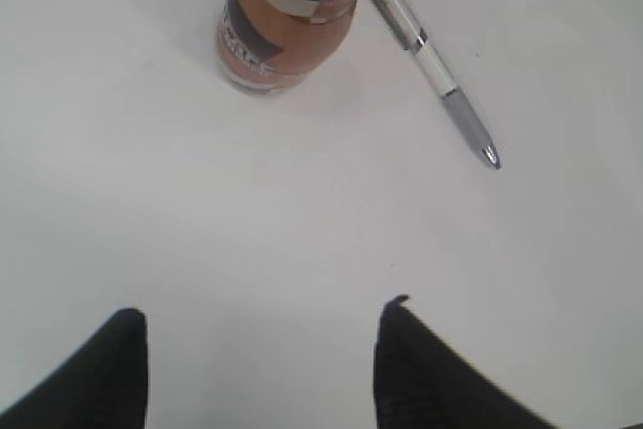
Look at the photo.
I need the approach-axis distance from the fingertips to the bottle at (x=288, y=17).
15.2 cm
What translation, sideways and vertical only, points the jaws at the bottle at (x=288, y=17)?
1.1 cm right, then 5.1 cm up
